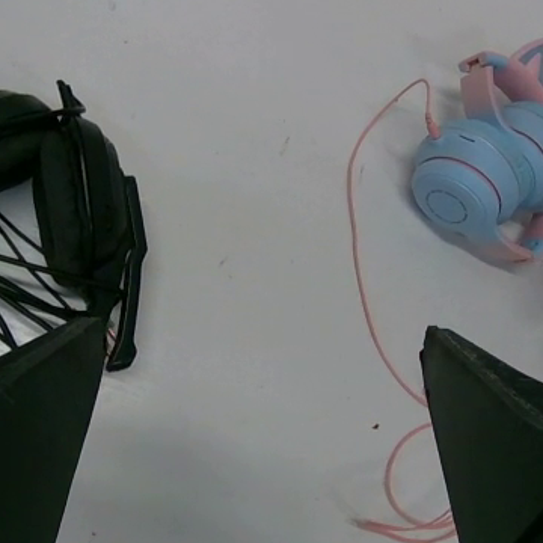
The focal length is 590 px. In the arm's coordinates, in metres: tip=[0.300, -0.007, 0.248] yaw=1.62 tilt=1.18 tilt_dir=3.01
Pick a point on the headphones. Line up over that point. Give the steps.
Headphones: at (500, 165)
Where the gripper would land: (124, 387)
Offset right in the picture ~ 0.234 m
Offset up in the picture ~ 0.156 m
Picture right, in the arm's axes = (cos(yaw), sin(yaw)) = (cos(1.62), sin(1.62)) = (-0.049, 0.999)
Picture up, in the arm's axes = (-sin(yaw), cos(yaw)) = (-0.999, -0.049)
Move = offset right * picture right + offset up * picture up = 0.234 * (-0.049, 0.999) + 0.156 * (-0.999, -0.049) = (-0.167, 0.226) m
Target = tip + move = (0.300, -0.007) + (-0.167, 0.226) = (0.133, 0.219) m
Length of the move = sqrt((-0.167)**2 + 0.226**2) = 0.281 m
Lined up already (within 0.02 m)? 0.281 >= 0.02, so no
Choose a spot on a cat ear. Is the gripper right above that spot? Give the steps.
Cat ear: at (533, 56)
Where the gripper would land: (124, 387)
Offset right in the picture ~ 0.291 m
Offset up in the picture ~ 0.266 m
Picture right, in the arm's axes = (cos(yaw), sin(yaw)) = (cos(1.62), sin(1.62)) = (-0.049, 0.999)
Picture up, in the arm's axes = (-sin(yaw), cos(yaw)) = (-0.999, -0.049)
Move = offset right * picture right + offset up * picture up = 0.291 * (-0.049, 0.999) + 0.266 * (-0.999, -0.049) = (-0.280, 0.278) m
Target = tip + move = (0.300, -0.007) + (-0.280, 0.278) = (0.020, 0.271) m
Length of the move = sqrt((-0.280)**2 + 0.278**2) = 0.395 m
Lined up (within 0.02 m)? 0.395 >= 0.02, so no
